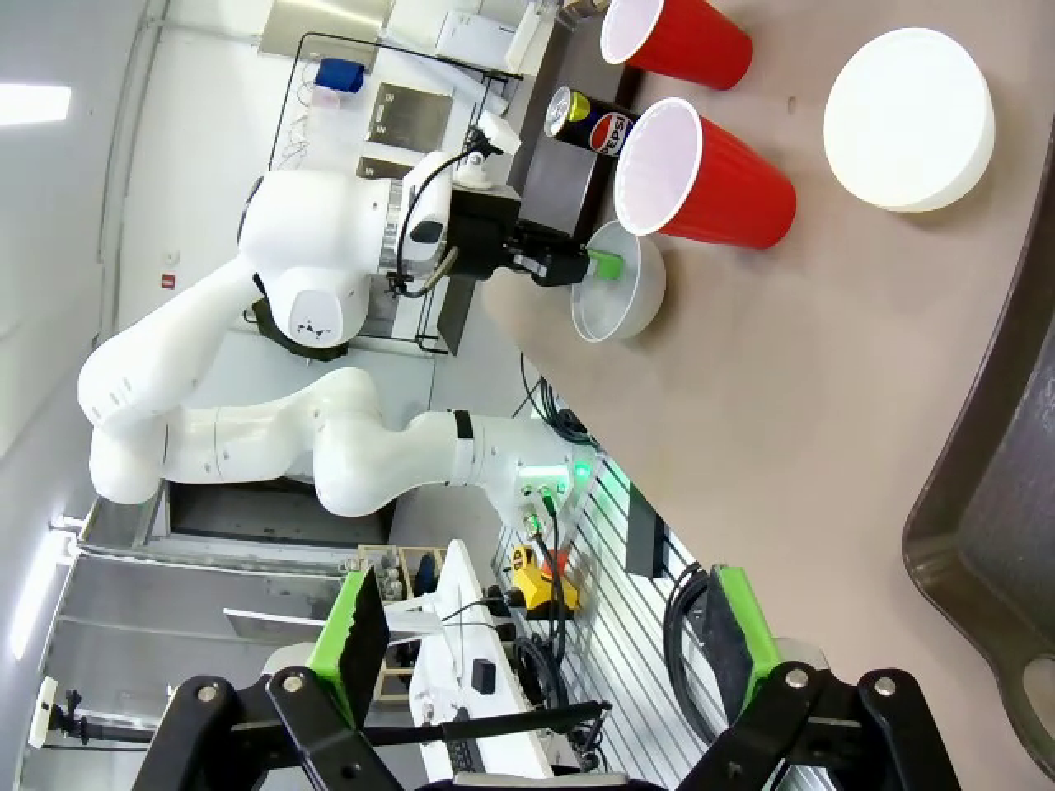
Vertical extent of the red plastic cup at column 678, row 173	11.0 centimeters
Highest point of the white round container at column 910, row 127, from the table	5.4 centimeters
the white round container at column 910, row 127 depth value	24.7 centimeters
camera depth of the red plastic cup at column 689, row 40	39.6 centimeters
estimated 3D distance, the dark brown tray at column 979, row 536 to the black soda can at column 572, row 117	44.8 centimeters
